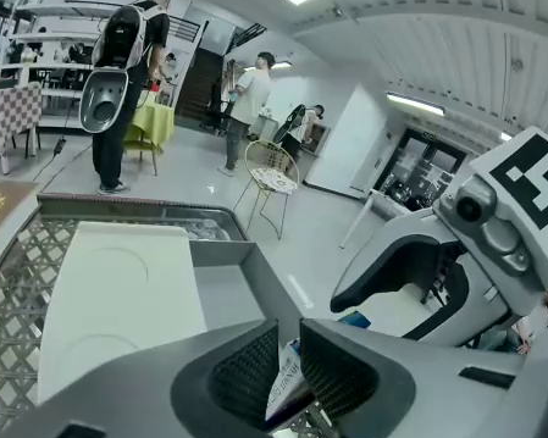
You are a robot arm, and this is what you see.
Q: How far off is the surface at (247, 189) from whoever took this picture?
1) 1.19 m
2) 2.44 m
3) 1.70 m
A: 2)
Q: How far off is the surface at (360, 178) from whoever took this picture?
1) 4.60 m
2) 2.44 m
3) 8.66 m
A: 1)
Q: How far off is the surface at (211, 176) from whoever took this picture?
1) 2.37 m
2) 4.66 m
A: 1)
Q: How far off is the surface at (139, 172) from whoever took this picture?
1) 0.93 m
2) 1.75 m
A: 2)
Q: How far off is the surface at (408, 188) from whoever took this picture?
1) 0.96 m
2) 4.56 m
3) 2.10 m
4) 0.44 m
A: 3)
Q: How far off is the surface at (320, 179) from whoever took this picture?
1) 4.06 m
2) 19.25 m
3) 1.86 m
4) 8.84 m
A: 1)
